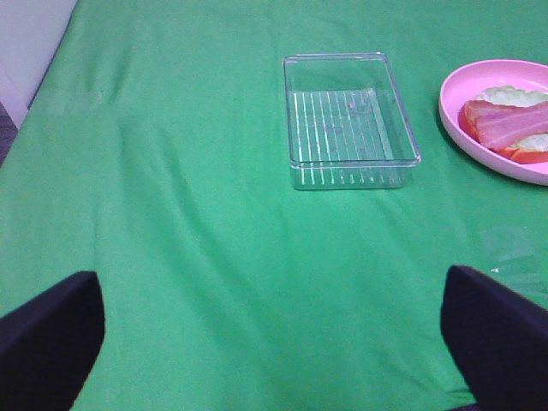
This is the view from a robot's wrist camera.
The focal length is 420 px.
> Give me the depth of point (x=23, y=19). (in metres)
0.554 metres.
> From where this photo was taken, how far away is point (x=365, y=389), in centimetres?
33.5 centimetres.
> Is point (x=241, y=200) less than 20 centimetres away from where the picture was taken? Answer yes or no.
No.
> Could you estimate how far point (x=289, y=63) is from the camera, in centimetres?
54.7 centimetres.
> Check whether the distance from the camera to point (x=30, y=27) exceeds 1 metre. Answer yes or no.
No.
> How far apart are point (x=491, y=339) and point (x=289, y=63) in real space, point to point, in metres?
0.489 metres.
